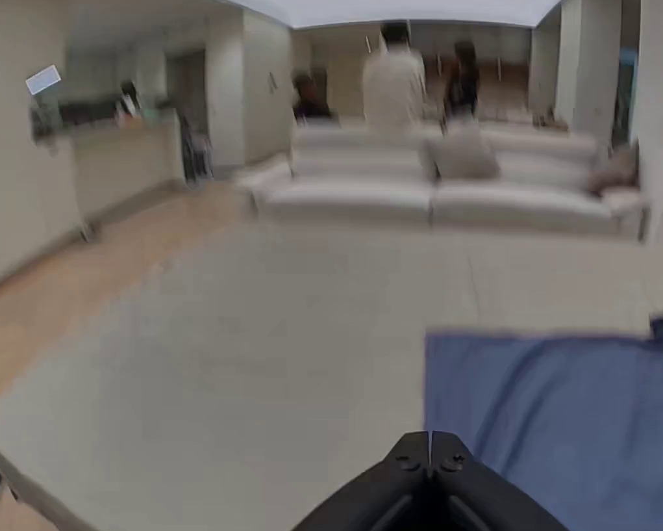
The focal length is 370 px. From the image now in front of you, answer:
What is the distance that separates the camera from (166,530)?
35.0 cm

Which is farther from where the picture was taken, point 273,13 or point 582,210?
point 273,13

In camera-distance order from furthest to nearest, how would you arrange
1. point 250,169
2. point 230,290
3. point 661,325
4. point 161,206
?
point 250,169 > point 161,206 > point 230,290 > point 661,325

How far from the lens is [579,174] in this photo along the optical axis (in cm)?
209.6

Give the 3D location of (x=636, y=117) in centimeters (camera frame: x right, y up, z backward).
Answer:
(190.0, 101.6, -169.1)

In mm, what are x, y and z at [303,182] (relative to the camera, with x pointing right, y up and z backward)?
(-217, 594, -2671)

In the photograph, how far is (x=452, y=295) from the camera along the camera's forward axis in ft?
2.565

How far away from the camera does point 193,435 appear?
0.491 metres

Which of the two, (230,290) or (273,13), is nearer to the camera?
(230,290)

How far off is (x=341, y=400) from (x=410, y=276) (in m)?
0.434

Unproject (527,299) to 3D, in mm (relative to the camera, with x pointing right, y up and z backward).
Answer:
(429, -75, -730)

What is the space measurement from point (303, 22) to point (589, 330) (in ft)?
20.948

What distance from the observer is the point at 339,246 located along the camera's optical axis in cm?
112.4

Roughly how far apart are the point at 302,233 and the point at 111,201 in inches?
129.76

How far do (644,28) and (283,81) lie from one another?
5295 millimetres

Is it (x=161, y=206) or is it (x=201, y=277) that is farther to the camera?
(x=161, y=206)

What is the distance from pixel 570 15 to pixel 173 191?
16.869 ft

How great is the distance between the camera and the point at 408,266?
94.9cm

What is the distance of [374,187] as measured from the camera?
2.427 meters

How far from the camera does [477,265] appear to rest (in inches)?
36.05

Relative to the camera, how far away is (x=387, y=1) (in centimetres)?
470.5

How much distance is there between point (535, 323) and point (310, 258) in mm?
627

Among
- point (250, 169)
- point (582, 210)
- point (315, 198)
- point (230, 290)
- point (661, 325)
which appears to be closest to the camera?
point (661, 325)
